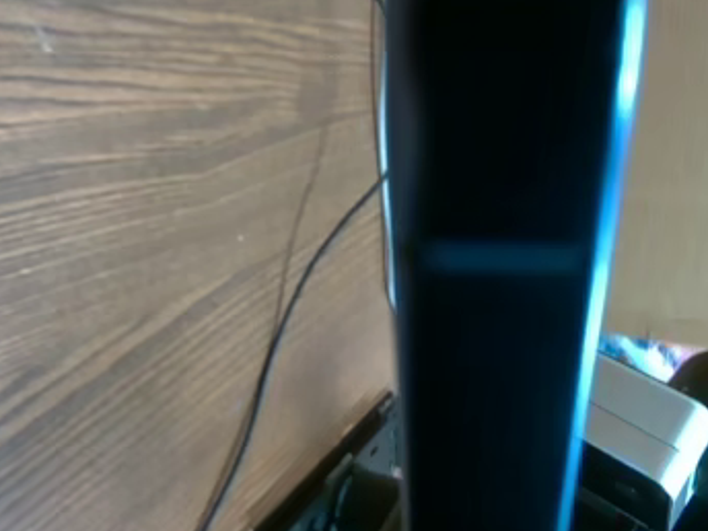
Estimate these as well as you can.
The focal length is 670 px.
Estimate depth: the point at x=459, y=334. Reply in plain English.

Estimated at 4.8 cm.

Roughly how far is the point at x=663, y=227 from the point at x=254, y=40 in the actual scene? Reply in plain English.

Best guess: 67.1 cm.

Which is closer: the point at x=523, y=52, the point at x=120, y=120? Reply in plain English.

The point at x=523, y=52 is closest.

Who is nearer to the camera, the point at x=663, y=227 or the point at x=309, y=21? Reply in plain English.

Should be the point at x=309, y=21.

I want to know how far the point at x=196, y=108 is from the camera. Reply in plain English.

The point at x=196, y=108 sits about 41.8 cm away.

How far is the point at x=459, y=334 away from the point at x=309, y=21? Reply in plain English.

It's about 50.0 cm.

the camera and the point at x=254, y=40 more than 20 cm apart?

yes

